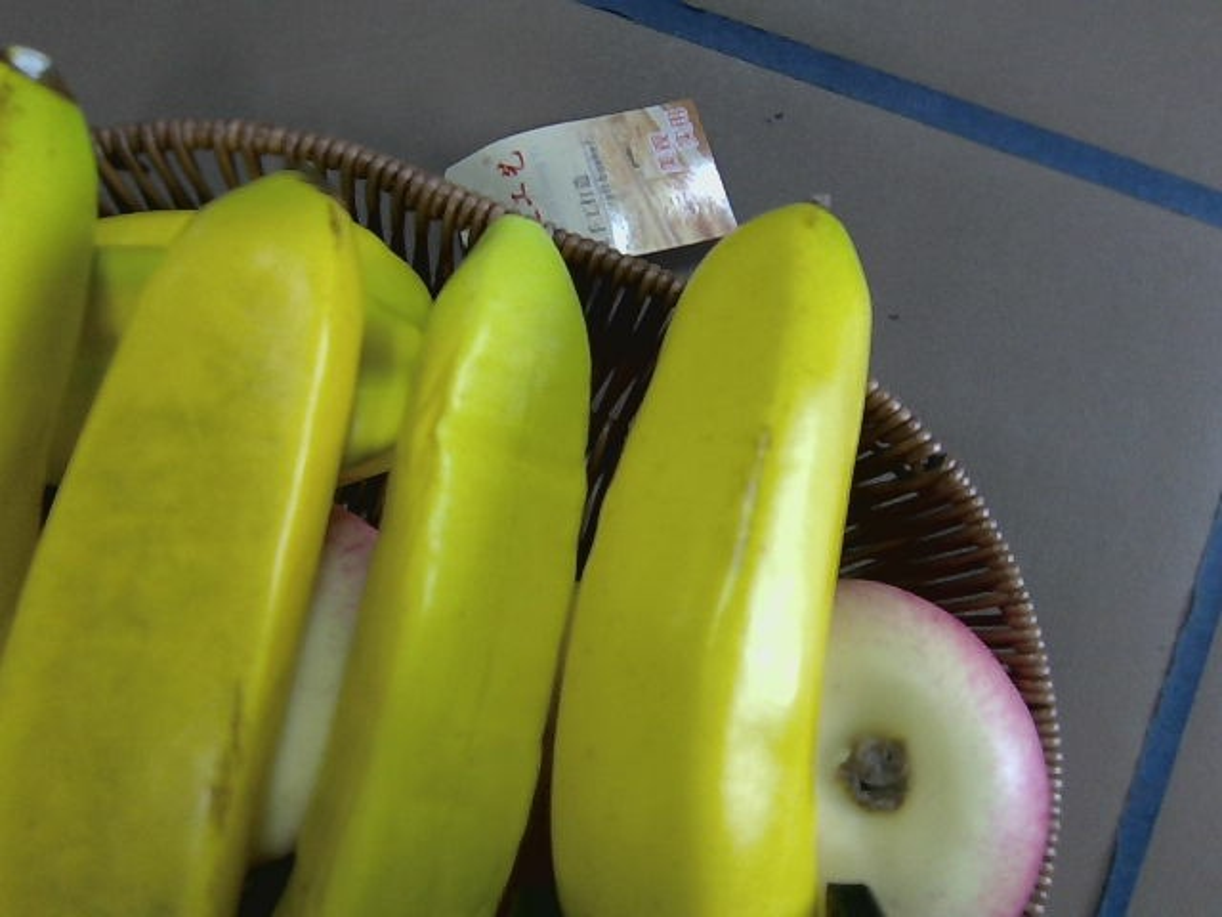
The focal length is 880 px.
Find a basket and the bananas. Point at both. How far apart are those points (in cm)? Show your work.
Basket: pixel (955, 556), depth: about 20.6 cm
Bananas: pixel (705, 575), depth: about 13.6 cm
Gap in the image plane: about 6.6 cm
Depth gap = 20.6 - 13.6 = 7.0 cm
Straight-line distance = sqrt(gap in the image plane^2 + depth gap^2) = sqrt(6.6^2 + 7.0^2) = 9.6 cm
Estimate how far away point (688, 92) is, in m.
0.245
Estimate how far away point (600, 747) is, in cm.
13.5
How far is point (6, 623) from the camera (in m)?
0.133
